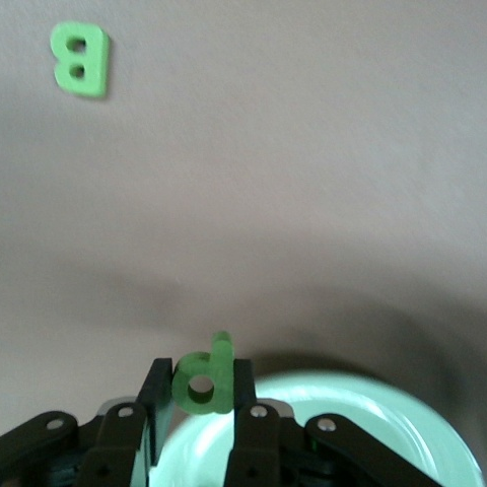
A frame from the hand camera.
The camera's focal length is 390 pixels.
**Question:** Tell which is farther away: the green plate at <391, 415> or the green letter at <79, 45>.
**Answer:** green plate

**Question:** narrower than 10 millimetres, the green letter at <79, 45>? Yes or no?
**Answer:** No

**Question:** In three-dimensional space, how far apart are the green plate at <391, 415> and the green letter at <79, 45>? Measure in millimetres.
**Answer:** 263

